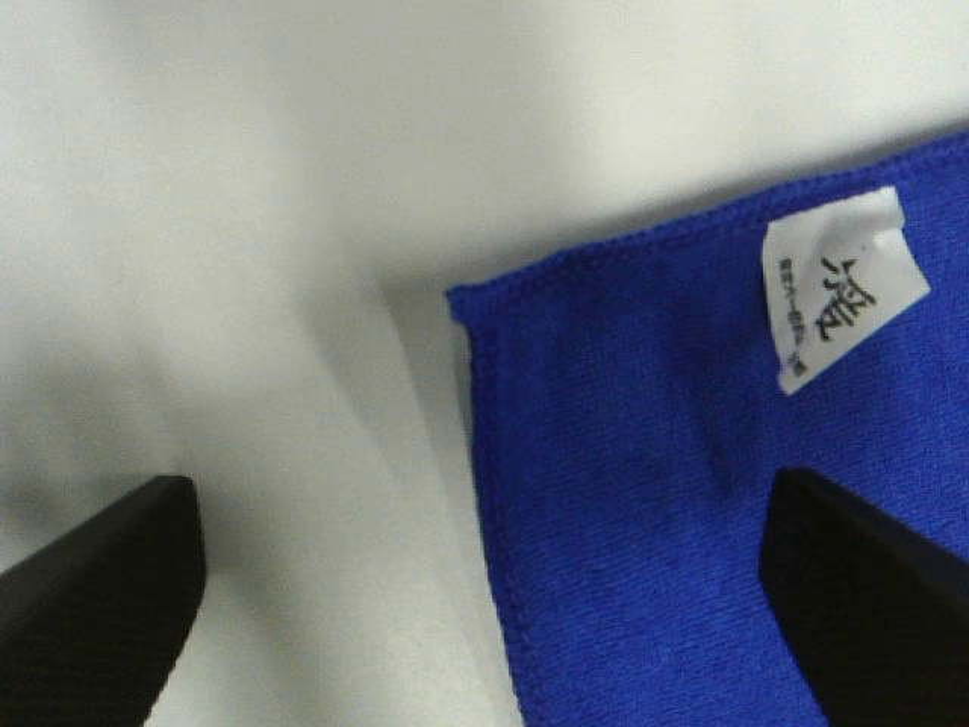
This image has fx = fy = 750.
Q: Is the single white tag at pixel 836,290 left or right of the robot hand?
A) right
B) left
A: A
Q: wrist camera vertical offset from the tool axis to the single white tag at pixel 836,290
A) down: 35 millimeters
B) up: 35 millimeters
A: B
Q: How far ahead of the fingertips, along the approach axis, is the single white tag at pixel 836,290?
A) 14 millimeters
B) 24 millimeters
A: A
